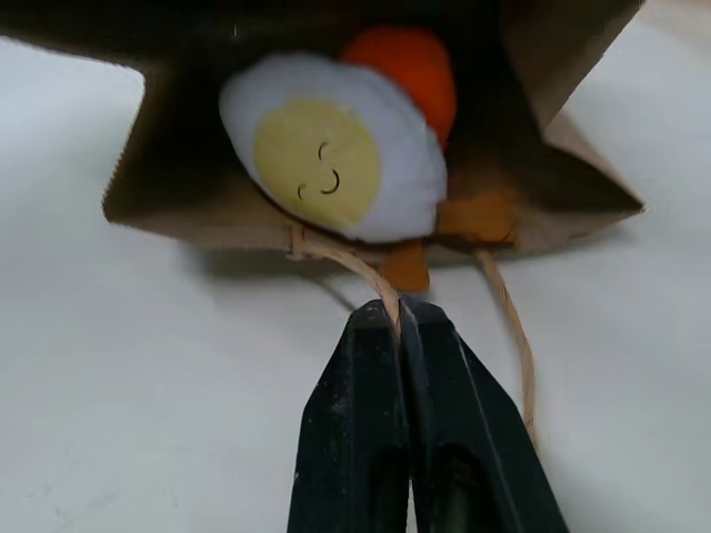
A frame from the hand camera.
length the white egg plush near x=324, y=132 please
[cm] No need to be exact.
9 centimetres
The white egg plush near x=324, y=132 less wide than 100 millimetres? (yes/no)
Yes
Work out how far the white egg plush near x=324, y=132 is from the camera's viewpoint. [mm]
154 millimetres
